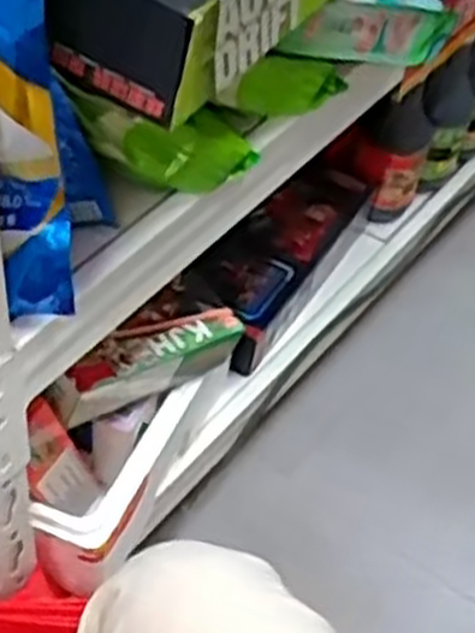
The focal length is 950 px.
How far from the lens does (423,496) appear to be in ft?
3.966

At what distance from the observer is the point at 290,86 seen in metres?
0.741

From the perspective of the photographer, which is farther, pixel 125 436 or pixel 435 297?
pixel 435 297

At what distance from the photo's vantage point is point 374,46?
2.618 ft

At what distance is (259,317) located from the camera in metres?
1.087

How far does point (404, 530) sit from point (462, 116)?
51.1 centimetres

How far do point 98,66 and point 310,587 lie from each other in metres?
0.729

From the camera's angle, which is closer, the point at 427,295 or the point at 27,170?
the point at 27,170

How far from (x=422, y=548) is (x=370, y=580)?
8.2 centimetres

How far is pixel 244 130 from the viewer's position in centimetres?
75.8

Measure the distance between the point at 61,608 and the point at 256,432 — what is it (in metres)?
0.485

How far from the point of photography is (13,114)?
1.564ft

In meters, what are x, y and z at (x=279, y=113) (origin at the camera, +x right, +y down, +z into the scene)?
(0.030, -0.151, 0.763)

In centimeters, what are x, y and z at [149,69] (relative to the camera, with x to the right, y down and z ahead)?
(-4.7, -12.7, 52.3)

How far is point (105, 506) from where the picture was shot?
81.9cm

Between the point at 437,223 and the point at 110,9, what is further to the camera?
the point at 437,223

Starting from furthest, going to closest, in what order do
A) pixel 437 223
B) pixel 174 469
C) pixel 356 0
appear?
pixel 437 223 > pixel 174 469 > pixel 356 0

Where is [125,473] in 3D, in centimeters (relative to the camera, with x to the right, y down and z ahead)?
(-10.1, 14.2, 84.7)

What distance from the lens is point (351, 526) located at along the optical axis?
3.782 feet

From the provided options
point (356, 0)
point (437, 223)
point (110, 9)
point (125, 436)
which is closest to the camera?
point (110, 9)

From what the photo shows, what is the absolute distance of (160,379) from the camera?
889 millimetres

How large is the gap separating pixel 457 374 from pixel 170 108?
90.9 centimetres

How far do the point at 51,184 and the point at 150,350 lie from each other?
31.8 centimetres
